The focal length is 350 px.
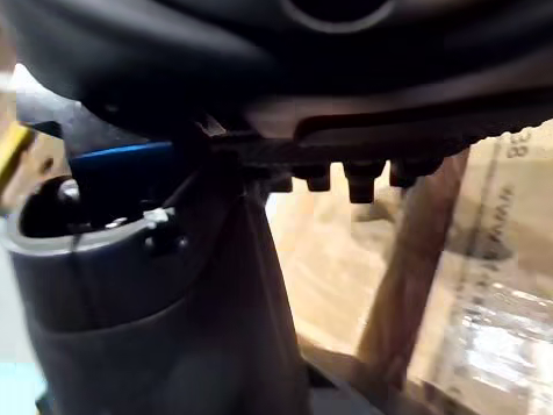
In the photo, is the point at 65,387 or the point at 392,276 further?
the point at 392,276

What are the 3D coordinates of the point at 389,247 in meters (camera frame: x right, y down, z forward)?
(0.053, 0.019, 0.162)

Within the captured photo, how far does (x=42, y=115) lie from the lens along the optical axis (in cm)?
6.4

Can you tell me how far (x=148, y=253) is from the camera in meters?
0.051

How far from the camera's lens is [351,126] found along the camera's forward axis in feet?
0.209

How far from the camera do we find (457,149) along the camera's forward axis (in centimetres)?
7.3

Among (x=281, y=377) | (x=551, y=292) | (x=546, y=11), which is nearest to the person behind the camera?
(x=546, y=11)

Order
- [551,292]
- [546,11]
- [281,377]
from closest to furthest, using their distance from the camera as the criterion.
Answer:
1. [546,11]
2. [281,377]
3. [551,292]

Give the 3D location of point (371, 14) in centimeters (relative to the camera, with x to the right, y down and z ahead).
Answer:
(1.3, -2.7, 4.9)

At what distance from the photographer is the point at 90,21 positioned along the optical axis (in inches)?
2.07

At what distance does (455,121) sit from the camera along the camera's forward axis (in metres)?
0.060

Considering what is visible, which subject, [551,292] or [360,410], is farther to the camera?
[551,292]

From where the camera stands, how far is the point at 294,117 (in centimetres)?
6.3

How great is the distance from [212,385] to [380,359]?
0.399 ft

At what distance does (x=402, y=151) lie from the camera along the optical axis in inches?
2.79

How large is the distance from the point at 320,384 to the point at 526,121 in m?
0.089

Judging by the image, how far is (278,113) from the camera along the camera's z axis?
0.204 ft

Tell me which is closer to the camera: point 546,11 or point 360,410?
point 546,11

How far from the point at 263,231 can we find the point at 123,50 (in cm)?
3.9

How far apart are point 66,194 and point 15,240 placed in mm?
11

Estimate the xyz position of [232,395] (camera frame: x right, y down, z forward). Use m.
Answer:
(-0.008, 0.034, 0.064)

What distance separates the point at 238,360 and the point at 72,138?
0.156ft

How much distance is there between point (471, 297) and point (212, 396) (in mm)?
141
